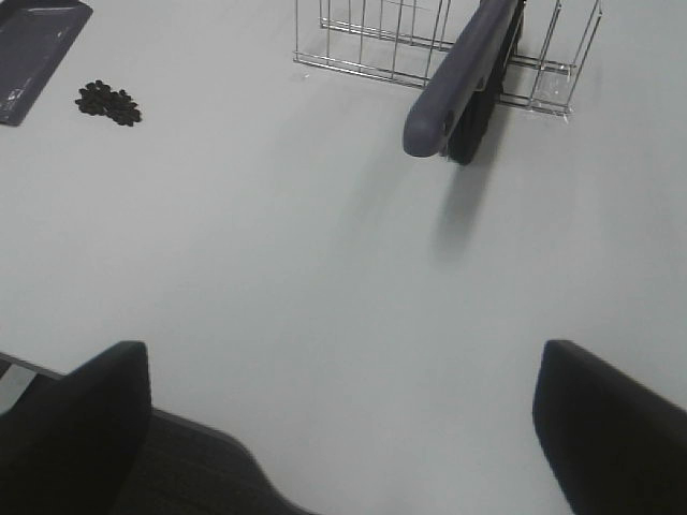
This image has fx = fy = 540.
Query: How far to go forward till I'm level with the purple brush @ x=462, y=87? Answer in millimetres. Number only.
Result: 268
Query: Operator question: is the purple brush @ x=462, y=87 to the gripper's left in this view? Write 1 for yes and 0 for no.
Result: 0
